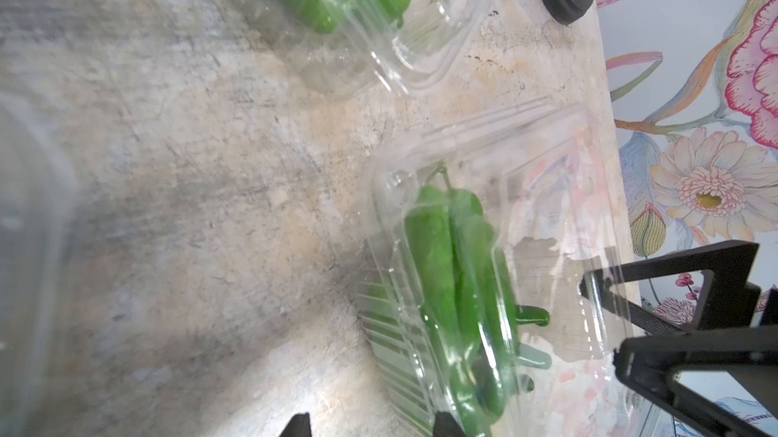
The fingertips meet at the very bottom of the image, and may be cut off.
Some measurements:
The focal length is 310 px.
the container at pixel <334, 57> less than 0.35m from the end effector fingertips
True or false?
True.

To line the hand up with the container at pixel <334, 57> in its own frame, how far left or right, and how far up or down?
Left by 0.018m, up by 0.102m.

